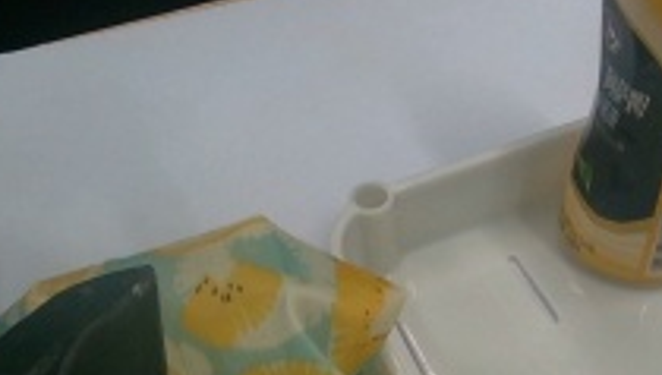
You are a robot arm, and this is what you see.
Quick check: how far is the point at (553, 285) from the point at (316, 143) in inches? Roughly 5.3 inches
I want to know how far the point at (26, 241) is from the camera. I need it in inches. Roughly 12.3 inches
I want to know how far the point at (531, 282) is from the camera. I need it in inches. Roughly 10.2 inches
Is the point at (316, 143) set back farther from the camera than the point at (512, 228)? Yes
